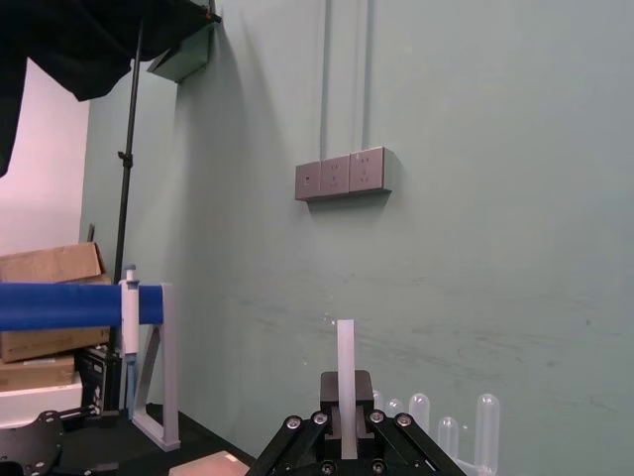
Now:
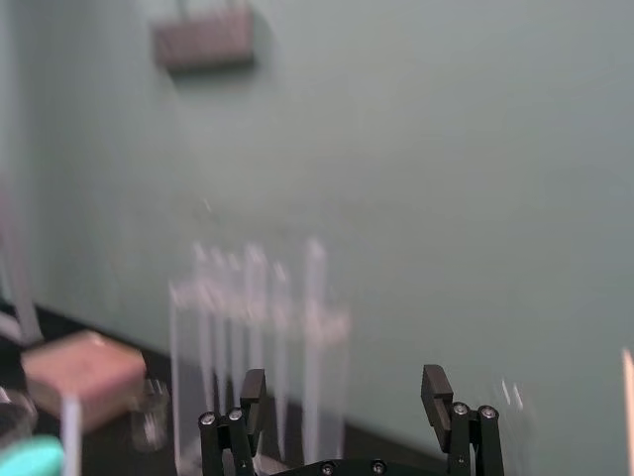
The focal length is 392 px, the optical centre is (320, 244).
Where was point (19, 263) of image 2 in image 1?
[173, 370]
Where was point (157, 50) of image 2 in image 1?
[300, 186]
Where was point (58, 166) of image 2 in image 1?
[205, 280]
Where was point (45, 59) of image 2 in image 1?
[209, 195]
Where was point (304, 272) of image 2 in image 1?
[434, 403]
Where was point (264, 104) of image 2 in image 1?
[394, 231]
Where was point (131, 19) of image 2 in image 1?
[280, 163]
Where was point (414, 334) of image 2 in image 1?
out of view
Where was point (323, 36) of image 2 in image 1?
[454, 171]
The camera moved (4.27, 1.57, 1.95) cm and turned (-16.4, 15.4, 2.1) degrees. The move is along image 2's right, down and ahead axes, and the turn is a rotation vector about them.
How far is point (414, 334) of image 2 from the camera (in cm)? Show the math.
Match in image 1: out of view, so can't triangulate
Depth by eye ≈ 68.1 cm
